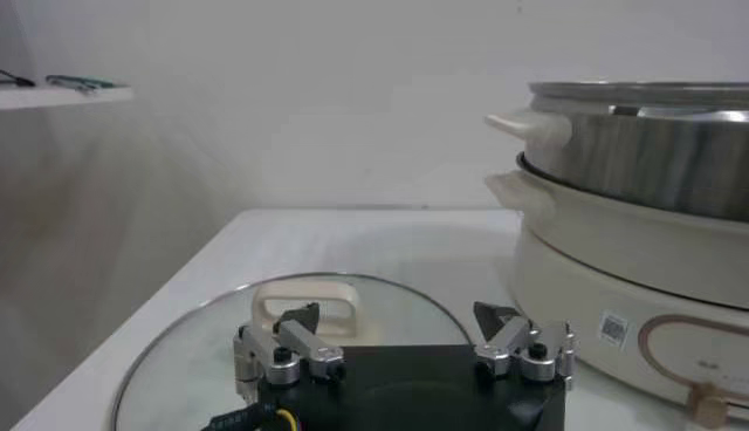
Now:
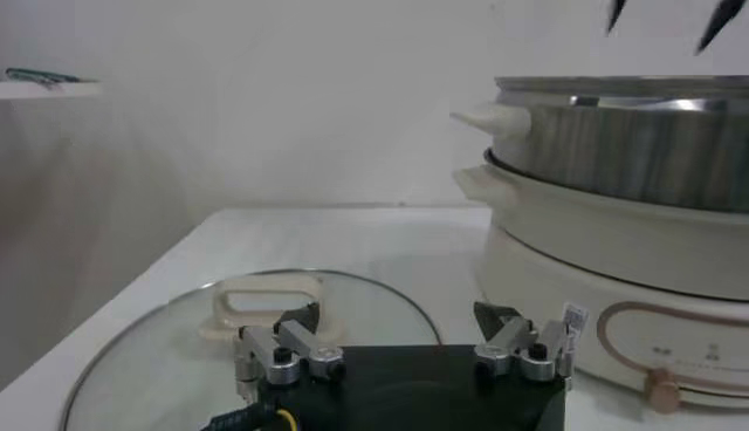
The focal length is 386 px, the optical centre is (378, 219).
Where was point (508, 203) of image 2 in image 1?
[542, 210]
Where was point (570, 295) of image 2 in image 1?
[610, 306]
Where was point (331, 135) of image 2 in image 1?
[355, 137]
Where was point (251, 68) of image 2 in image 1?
[276, 71]
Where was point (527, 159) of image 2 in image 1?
[563, 167]
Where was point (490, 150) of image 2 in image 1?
[523, 155]
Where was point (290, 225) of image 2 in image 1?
[315, 227]
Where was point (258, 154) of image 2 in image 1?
[282, 156]
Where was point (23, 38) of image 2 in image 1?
[58, 43]
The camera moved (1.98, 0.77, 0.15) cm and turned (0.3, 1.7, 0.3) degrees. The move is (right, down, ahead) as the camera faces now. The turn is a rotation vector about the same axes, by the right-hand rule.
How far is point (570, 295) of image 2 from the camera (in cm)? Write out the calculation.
Same point in image 1: (610, 306)
Lens distortion: small
Without the rotation = (610, 306) rotated by (-0.3, -1.7, -0.3) degrees = (595, 305)
Parallax in x = 595 - 570 = 25 px
Pixels from centre = 595 - 378 = 217 px
Depth = (focal length * move right - pixels from centre * move ahead) / parallax = (386 * 1.98 - 217 * 0.15) / 25 = (764.28 - 32.55) / 25 = 731.73 / 25 = 29.3 cm
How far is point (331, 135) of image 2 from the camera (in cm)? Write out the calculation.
Same point in image 1: (355, 137)
Lens distortion: small
Without the rotation = (355, 137) rotated by (-0.3, -1.7, -0.3) degrees = (343, 139)
Parallax in x = 343 - 331 = 12 px
Pixels from centre = 343 - 378 = -35 px
Depth = (focal length * move right - pixels from centre * move ahead) / parallax = (386 * 1.98 - (-35) * 0.15) / 12 = (764.28 - (-5.25)) / 12 = 769.53 / 12 = 64.1 cm
